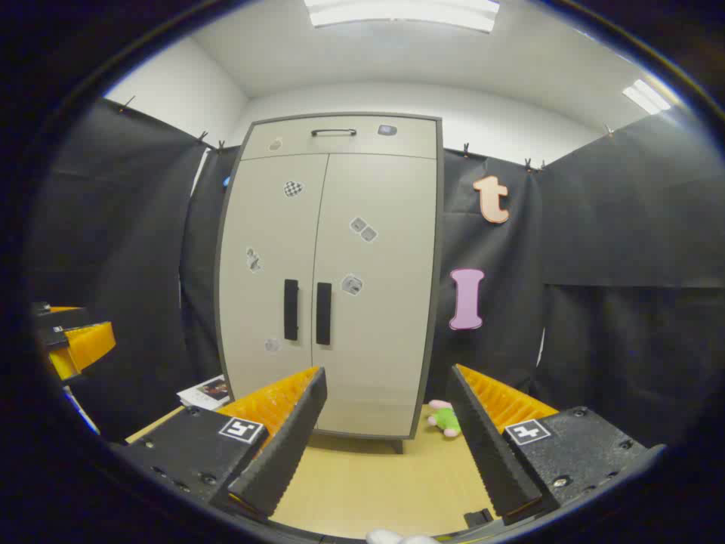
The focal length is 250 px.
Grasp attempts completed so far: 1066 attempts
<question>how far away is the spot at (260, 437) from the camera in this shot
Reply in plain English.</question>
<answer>The picture puts the spot at (260, 437) at a depth of 64 mm.</answer>
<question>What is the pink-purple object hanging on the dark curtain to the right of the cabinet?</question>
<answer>It is a decorative letter shaped like a capital I.</answer>
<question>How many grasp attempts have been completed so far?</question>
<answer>A total of 1066 grasp attempts have been completed so far.</answer>
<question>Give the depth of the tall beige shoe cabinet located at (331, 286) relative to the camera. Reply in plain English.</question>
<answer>Looking through the camera, the tall beige shoe cabinet located at (331, 286) is about 518 mm away.</answer>
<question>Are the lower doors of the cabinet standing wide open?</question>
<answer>No, the lower doors of the cabinet are closed.</answer>
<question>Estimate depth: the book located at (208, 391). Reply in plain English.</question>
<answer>The distance from the camera to the book located at (208, 391) is 643 mm.</answer>
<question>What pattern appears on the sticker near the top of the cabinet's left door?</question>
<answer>The sticker bears a black-and-white checkered pattern.</answer>
